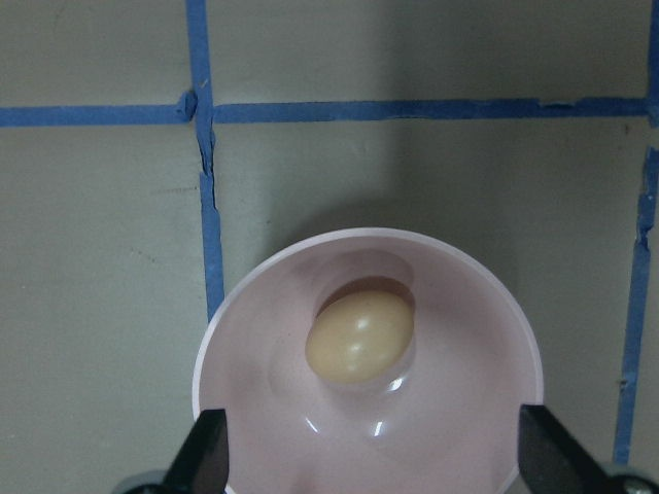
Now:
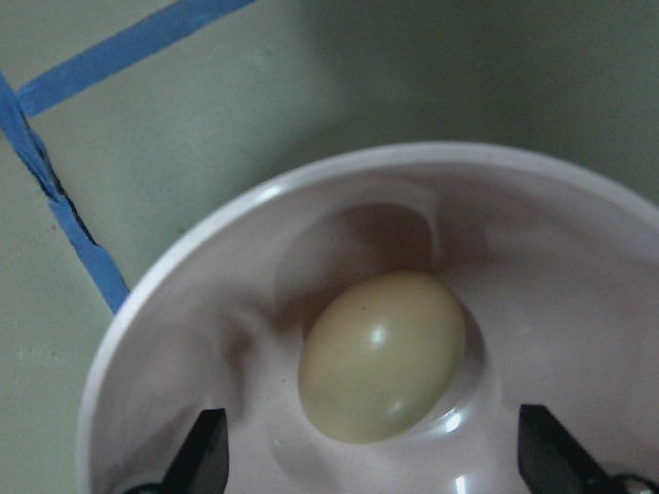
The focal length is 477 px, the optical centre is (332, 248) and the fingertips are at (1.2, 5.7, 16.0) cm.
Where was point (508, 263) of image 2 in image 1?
[444, 312]
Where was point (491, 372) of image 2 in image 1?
[416, 367]
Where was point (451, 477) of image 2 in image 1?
[372, 419]
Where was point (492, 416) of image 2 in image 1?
[410, 392]
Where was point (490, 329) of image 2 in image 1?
[425, 345]
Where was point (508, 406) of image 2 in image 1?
[421, 389]
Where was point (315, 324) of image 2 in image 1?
[333, 303]
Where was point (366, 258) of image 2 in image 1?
[374, 279]
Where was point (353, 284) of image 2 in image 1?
[363, 290]
